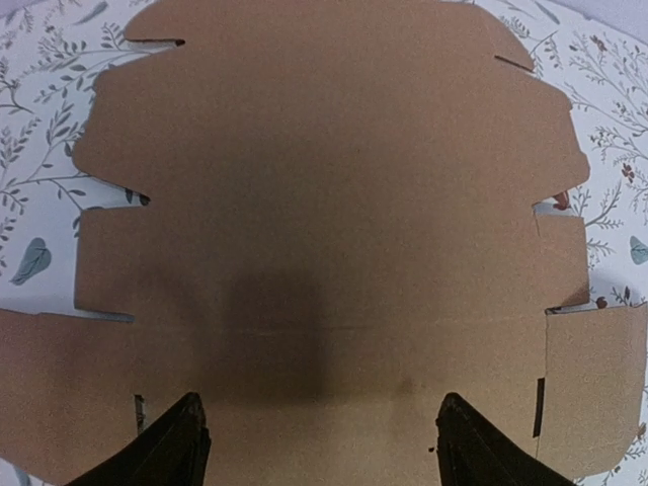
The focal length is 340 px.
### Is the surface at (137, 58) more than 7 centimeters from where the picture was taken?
Yes.

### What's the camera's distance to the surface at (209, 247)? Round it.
14 centimeters.

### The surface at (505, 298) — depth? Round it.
14 centimeters.

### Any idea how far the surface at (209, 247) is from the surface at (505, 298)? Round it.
13 centimeters.

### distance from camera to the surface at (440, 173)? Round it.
15 centimeters.

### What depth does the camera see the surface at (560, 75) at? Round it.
18 centimeters.

